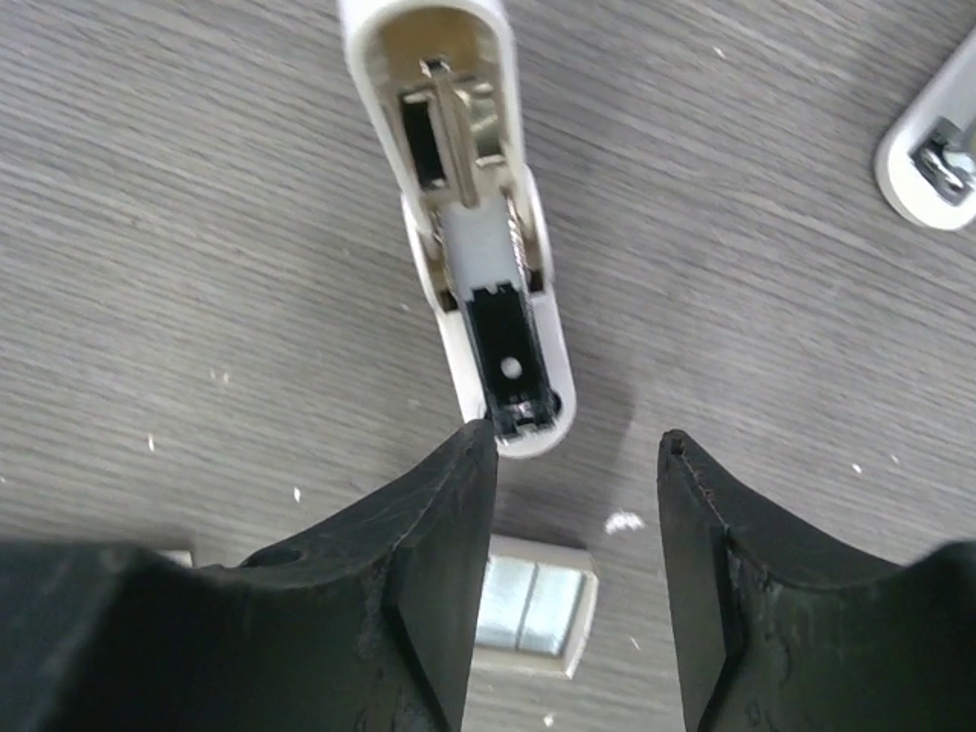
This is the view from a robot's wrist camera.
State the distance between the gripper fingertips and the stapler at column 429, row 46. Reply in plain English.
Distance is 8.5 centimetres.
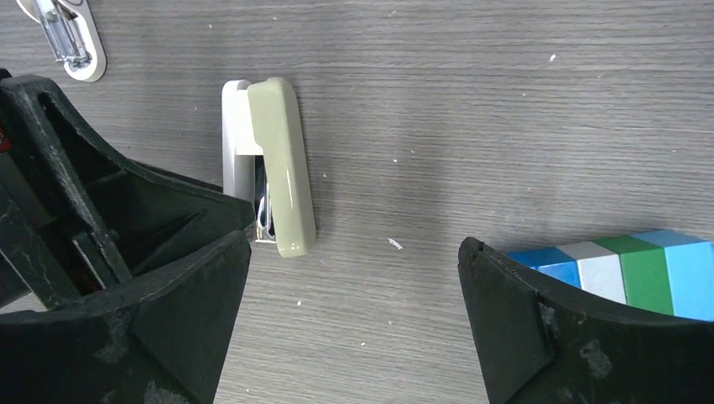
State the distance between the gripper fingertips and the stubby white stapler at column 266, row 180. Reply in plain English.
Distance is 8.8 centimetres.
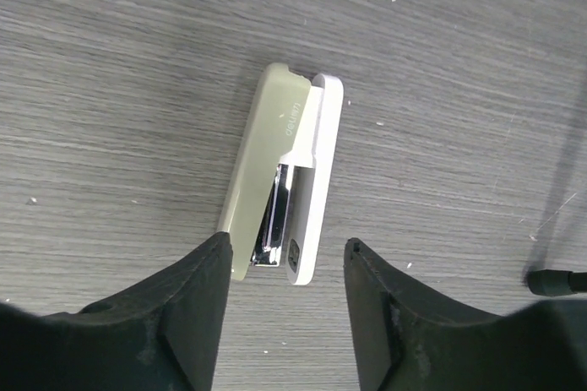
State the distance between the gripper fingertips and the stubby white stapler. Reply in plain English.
Distance is 4.7 centimetres.
